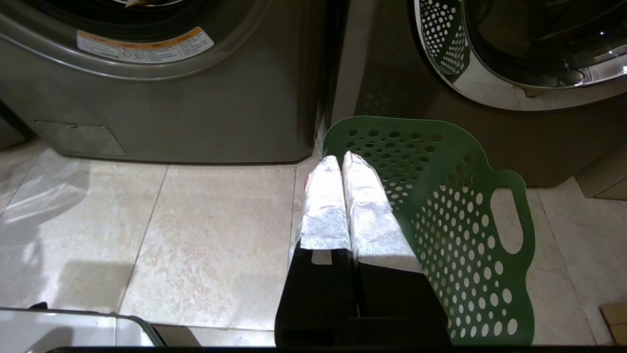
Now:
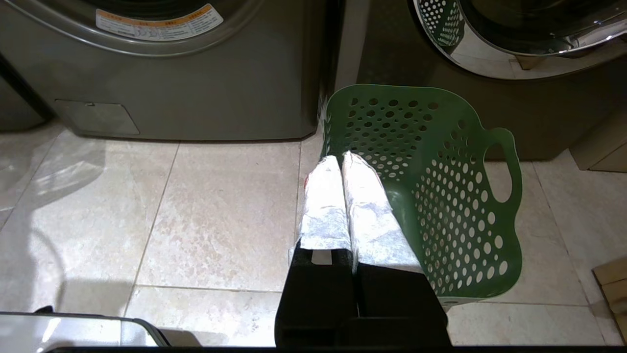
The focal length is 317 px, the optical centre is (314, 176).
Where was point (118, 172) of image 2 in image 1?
[102, 196]
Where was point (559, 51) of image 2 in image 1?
[572, 84]
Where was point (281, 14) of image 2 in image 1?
[276, 40]
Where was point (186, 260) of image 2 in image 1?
[172, 294]
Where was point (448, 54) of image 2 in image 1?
[452, 82]
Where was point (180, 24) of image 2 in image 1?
[167, 47]
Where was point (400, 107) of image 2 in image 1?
[402, 139]
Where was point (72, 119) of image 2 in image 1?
[53, 139]
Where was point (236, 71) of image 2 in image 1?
[228, 96]
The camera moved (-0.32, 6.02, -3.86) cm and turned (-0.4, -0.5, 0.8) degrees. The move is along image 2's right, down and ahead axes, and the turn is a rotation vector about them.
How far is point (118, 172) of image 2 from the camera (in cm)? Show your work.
In image 1: (102, 196)
Lens distortion: small
With the camera's turn undone = (102, 196) rotated by (0.4, 0.5, -0.8) degrees = (106, 197)
Parallax in y = 197 - 172 = 25 px
Pixels from centre = 197 - 176 = 21 px
Depth = (focal length * move down - pixels from centre * move ahead) / parallax = (317 * 6.02 - 21 * (-3.86)) / 25 = (1908.34 - (-81.06)) / 25 = 1989.4 / 25 = 79.6 cm
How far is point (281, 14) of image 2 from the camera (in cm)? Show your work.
In image 1: (276, 40)
Lens distortion: small
With the camera's turn undone = (276, 40) rotated by (0.4, 0.5, -0.8) degrees = (277, 38)
Parallax in y = 38 - 14 = 24 px
Pixels from centre = 38 - 176 = -138 px
Depth = (focal length * move down - pixels from centre * move ahead) / parallax = (317 * 6.02 - (-138) * (-3.86)) / 24 = (1908.34 - 532.68) / 24 = 1375.66 / 24 = 57.3 cm
